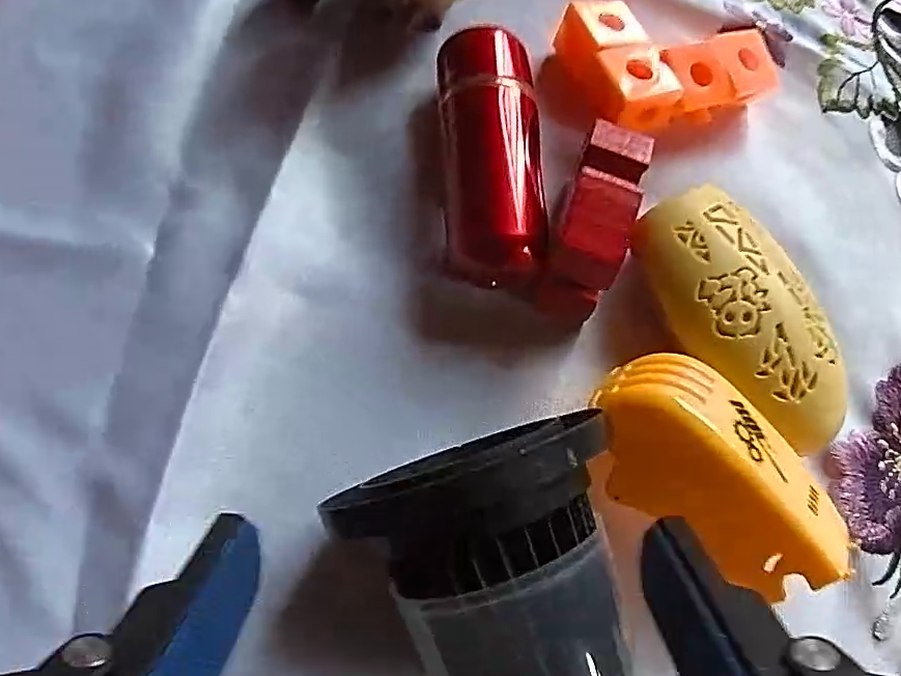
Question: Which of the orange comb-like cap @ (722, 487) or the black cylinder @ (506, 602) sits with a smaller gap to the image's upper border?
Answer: the orange comb-like cap

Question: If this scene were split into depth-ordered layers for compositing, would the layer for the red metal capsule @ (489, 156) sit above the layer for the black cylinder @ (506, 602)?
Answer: no

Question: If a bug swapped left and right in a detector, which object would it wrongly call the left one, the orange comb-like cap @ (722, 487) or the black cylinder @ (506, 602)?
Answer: the orange comb-like cap

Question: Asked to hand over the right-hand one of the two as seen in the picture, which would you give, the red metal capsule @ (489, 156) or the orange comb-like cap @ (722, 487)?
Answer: the orange comb-like cap

